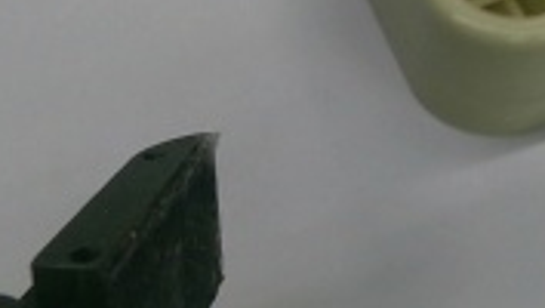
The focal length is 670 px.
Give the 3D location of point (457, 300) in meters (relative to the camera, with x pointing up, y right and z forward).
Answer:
(-0.030, 0.038, 0.135)

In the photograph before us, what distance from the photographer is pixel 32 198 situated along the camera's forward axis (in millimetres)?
161

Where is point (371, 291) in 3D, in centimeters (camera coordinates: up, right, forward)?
(-2.9, 2.1, 13.9)

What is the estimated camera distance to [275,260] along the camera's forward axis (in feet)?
0.477

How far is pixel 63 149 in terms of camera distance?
166 millimetres

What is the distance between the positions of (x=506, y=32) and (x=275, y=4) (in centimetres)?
7.1

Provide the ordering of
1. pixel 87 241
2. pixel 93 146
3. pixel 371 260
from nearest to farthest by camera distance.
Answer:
pixel 87 241 → pixel 371 260 → pixel 93 146

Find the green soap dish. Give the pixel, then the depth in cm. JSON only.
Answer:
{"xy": [518, 47], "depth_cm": 12.8}

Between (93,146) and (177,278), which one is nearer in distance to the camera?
(177,278)

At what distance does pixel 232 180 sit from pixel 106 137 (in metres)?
0.033

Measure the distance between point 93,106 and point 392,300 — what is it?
3.42 inches

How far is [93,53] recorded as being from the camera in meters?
0.179

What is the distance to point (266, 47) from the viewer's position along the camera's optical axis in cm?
17.3

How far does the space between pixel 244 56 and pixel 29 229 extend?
0.064 metres

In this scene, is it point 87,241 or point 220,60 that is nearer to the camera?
point 87,241

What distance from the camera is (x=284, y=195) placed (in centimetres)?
15.2

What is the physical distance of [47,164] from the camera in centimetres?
16.5

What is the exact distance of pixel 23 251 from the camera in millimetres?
155
